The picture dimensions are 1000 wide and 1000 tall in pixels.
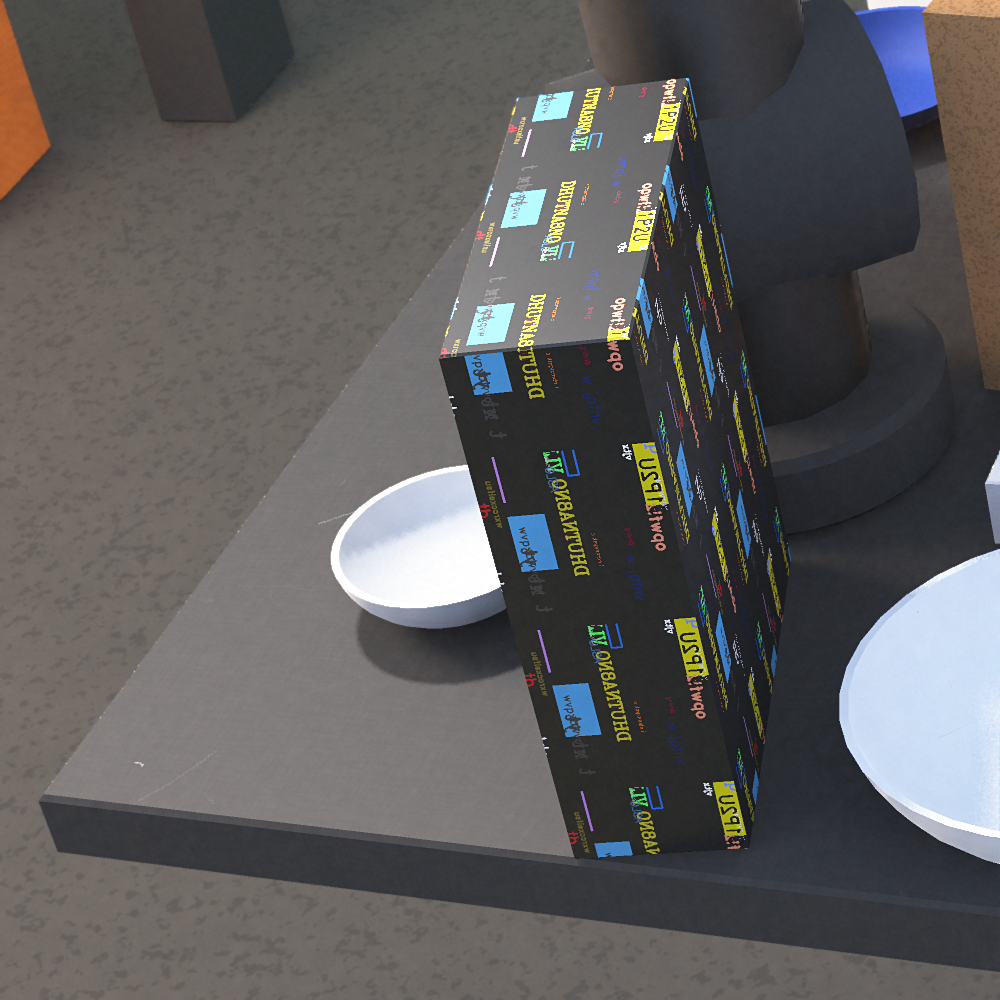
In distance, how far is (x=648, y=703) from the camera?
1.15 metres

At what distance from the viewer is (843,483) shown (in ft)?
4.31

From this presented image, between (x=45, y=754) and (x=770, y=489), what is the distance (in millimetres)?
1527

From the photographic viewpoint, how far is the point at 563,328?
1.08 metres

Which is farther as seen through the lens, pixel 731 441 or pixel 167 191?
pixel 167 191

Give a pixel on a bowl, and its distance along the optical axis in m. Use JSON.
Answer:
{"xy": [420, 554], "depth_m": 1.364}

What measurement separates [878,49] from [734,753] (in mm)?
538

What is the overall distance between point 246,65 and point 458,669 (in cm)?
231.7

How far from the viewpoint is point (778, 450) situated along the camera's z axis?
131.5 cm

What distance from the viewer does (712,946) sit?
2376 millimetres

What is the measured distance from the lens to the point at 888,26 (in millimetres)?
1613

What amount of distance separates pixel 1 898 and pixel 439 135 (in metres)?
1.11

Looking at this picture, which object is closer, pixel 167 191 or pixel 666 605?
pixel 666 605

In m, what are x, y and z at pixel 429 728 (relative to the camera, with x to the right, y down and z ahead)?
(-0.026, 0.084, 1.280)

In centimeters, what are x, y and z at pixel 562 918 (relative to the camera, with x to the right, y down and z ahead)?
(4.4, 29.4, 243.3)

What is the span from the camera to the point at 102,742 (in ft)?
4.32

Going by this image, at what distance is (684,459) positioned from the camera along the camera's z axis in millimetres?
1134

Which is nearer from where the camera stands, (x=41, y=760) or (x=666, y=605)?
(x=666, y=605)
